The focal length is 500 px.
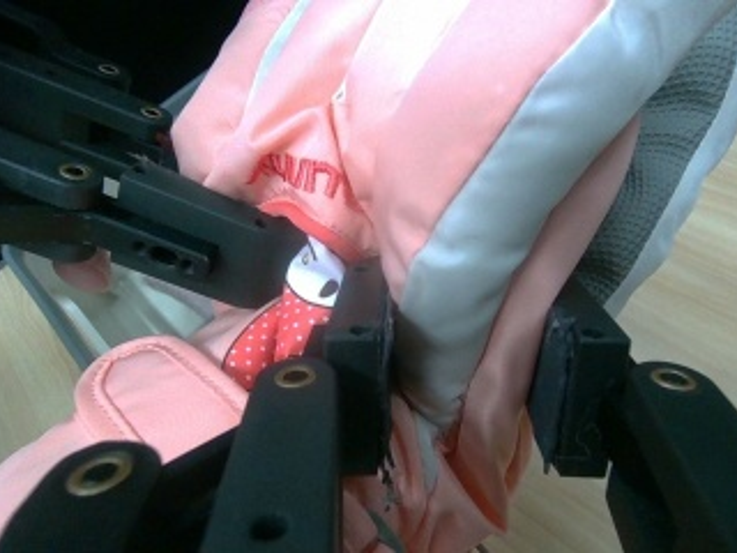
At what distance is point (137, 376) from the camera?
8.8cm

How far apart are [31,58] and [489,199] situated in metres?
0.12

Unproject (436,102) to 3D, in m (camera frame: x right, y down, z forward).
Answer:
(0.009, -0.024, 0.068)

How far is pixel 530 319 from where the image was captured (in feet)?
0.26

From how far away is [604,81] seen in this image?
58 millimetres

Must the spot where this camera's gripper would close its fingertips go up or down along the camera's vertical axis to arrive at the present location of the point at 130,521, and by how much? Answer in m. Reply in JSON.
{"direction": "down", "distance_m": 0.016}

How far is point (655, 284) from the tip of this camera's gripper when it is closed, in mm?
230

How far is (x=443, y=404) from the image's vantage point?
8.6 centimetres

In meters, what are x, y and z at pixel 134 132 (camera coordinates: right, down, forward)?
(-0.059, -0.036, 0.130)

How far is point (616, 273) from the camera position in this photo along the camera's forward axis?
0.325 feet

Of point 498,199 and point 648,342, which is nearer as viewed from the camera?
point 498,199

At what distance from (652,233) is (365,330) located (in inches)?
2.56

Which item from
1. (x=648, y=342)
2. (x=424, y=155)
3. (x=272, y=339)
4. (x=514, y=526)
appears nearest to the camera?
(x=424, y=155)

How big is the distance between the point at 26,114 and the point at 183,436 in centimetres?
9.9

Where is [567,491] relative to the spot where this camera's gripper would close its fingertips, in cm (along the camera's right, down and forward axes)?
(8.1, 9.9, 12.6)

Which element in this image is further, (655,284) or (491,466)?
(655,284)

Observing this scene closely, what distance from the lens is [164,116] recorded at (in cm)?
13.4

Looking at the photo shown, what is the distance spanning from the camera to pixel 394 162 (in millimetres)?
75

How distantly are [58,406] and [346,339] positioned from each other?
35.9cm

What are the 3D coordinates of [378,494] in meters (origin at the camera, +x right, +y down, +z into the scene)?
(0.002, 0.035, 0.081)

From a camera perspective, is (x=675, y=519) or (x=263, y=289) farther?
(x=263, y=289)

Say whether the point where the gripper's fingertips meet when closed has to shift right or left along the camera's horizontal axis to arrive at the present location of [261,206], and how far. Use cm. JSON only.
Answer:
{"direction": "left", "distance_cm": 3.8}

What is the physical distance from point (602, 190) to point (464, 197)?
25 mm

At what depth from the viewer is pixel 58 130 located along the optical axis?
0.13 m

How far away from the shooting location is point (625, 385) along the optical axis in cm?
6.7

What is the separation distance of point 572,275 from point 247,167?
0.209ft

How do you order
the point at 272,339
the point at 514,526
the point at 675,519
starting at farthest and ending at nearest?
the point at 514,526, the point at 272,339, the point at 675,519
